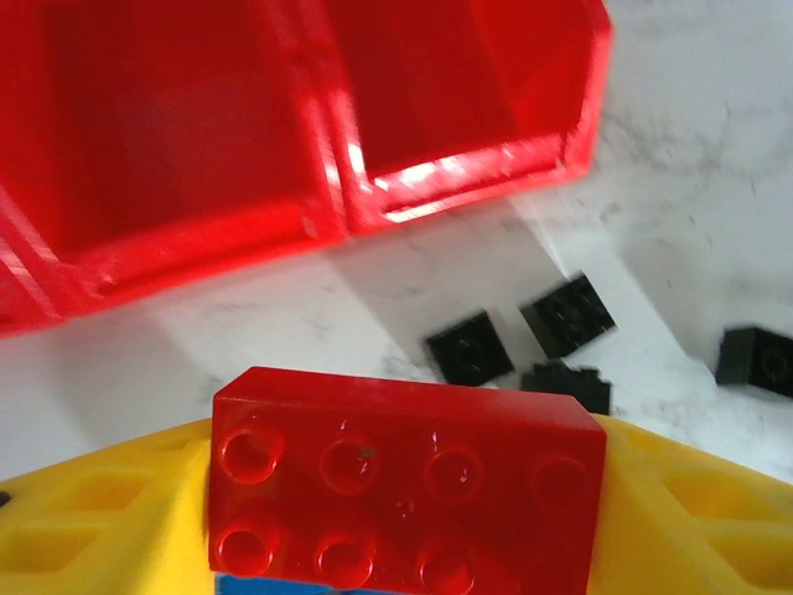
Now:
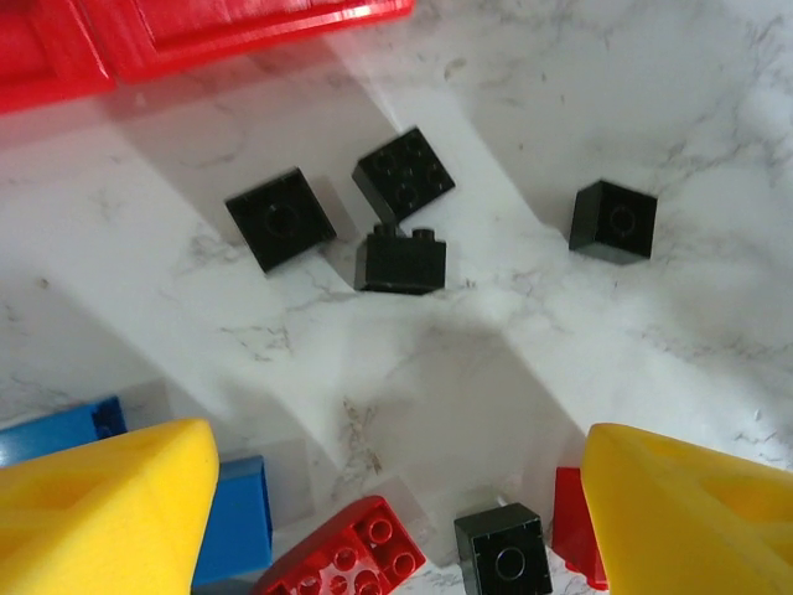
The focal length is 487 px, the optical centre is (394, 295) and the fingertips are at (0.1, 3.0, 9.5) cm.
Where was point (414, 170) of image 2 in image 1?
[581, 313]
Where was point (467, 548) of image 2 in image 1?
out of view
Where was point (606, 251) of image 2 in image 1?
[755, 390]
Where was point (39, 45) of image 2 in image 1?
[301, 215]
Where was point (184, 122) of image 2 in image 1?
[383, 259]
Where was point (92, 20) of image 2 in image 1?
[347, 197]
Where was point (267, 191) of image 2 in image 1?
[459, 330]
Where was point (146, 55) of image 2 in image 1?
[376, 216]
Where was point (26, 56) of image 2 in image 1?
[287, 223]
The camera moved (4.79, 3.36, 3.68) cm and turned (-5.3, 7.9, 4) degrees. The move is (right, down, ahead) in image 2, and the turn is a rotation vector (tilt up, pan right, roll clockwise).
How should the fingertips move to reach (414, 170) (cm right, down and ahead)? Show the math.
In image 1: (581, 313)
Lens distortion: small
Without the rotation = (581, 313) rotated by (5.3, -7.9, -4) degrees = (507, 258)
Parallax in x = 507 - 414 = 93 px
Pixels from centre = 507 - 394 = 113 px
Depth = (focal length * move right - pixels from centre * move ahead) / parallax = (487 * 4.79 - 113 * 3.68) / 93 = (2332.73 - 415.84) / 93 = 1916.89 / 93 = 20.6 cm
Right of the camera = (x - centre x) * depth / focal length = (414 - 394) * 20.6 / 487 = 0.8 cm
Down from the camera = (y - centre y) * depth / focal length = (170 - 295) * 20.6 / 487 = -5.3 cm
Offset = (right, down, depth) - fingertips = (0.8, -5.3, 20.6) - (0.1, 3.0, 9.5) = (0.7, -8.3, 11.1) cm
If I closed now, would that point be between the fingertips? no
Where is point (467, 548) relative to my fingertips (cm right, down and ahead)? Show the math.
In image 1: out of view, so can't triangulate
Estimated depth ~ 19.4 cm
Right of the camera = (x - centre x) * depth / focal length = (467 - 394) * 19.4 / 487 = 2.9 cm
Down from the camera = (y - centre y) * depth / focal length = (548 - 295) * 19.4 / 487 = 10.1 cm
Offset = (right, down, depth) - fingertips = (2.9, 10.1, 19.4) - (0.1, 3.0, 9.5) = (2.8, 7.1, 9.9) cm
If I closed now, would that point be between the fingertips? no
